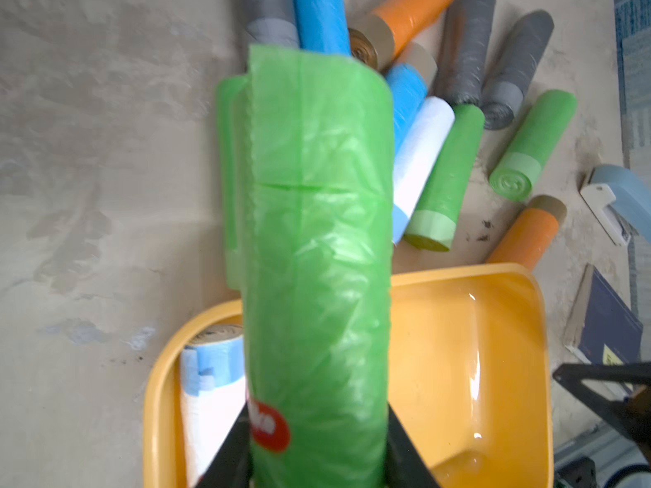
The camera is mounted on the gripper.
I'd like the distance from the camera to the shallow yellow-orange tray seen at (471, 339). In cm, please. 34.4 centimetres
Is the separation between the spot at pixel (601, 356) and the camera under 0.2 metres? No
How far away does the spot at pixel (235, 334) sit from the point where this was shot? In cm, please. 20.4 centimetres
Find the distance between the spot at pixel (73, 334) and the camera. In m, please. 0.194 metres
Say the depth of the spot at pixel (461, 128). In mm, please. 291 millimetres
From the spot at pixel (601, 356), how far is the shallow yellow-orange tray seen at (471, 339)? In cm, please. 25.4 centimetres
